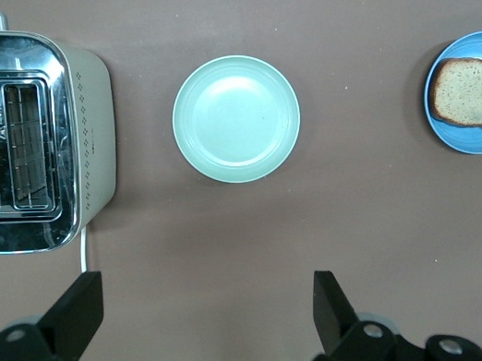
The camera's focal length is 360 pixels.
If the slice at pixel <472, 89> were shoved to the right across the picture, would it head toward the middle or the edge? the edge
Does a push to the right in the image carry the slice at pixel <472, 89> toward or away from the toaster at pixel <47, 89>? away from
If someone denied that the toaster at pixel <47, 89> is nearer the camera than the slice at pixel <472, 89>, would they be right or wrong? wrong
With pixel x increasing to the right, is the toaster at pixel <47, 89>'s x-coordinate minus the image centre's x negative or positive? negative
